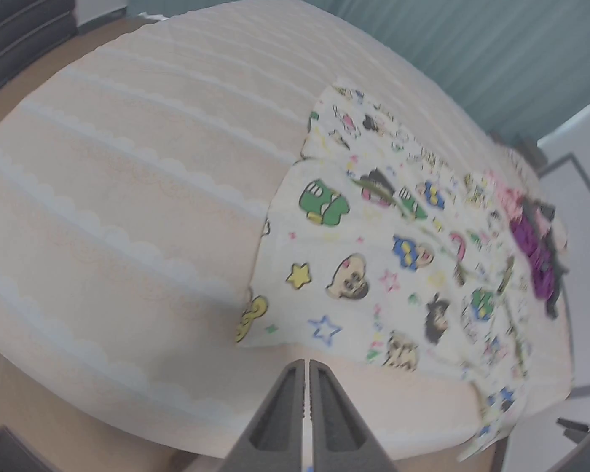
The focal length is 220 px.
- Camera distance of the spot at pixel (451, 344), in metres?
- 0.191 metres
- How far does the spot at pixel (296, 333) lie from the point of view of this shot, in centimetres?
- 15.2 centimetres
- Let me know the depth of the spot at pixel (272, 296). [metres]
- 0.155 metres
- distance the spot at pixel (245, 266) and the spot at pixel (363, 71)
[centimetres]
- 57.2 centimetres
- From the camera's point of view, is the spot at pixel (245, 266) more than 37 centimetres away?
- no
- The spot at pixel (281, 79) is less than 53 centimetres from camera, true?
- yes
